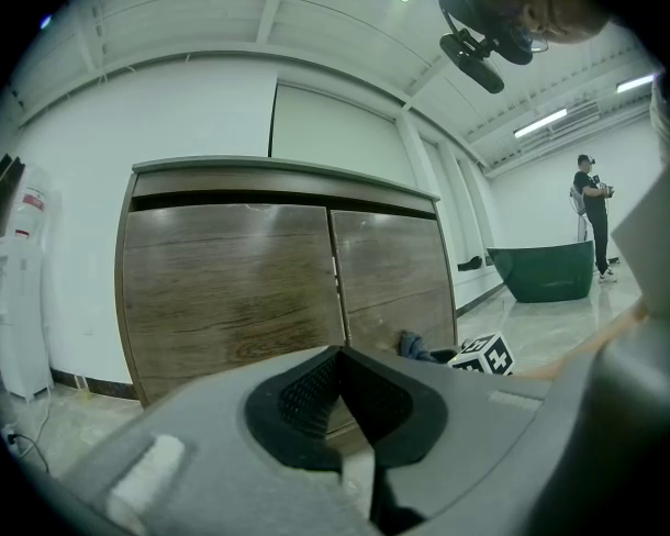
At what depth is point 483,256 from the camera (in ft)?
5.797

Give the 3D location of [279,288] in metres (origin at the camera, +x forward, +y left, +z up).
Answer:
(0.252, 0.087, -0.032)

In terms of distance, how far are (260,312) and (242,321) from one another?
0.102ft

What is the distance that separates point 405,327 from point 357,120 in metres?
1.950

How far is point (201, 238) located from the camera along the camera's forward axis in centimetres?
20.8

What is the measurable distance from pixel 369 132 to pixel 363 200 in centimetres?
166.8

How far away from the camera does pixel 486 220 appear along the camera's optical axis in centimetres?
218.4

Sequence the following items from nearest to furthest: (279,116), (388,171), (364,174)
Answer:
(364,174), (279,116), (388,171)

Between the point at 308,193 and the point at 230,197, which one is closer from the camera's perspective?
the point at 230,197

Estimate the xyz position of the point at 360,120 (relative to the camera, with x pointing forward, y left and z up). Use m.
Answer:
(1.383, -0.274, 1.558)

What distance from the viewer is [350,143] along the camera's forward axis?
1261 mm

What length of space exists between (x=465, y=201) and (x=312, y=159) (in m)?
2.168

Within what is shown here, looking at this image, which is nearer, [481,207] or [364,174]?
[364,174]

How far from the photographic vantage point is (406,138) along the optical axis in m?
1.588

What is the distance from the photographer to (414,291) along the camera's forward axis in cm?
37.5

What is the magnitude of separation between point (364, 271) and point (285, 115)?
4.922ft

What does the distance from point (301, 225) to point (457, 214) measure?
253.8 cm

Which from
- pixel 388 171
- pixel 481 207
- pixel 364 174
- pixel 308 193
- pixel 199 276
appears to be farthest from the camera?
pixel 481 207

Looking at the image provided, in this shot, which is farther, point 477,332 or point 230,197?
point 477,332

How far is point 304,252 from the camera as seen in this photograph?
0.910 feet

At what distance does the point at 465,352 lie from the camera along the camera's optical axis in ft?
0.719

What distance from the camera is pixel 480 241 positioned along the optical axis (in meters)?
1.813

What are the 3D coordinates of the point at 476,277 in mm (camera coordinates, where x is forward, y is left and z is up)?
(1564, -1621, -110)
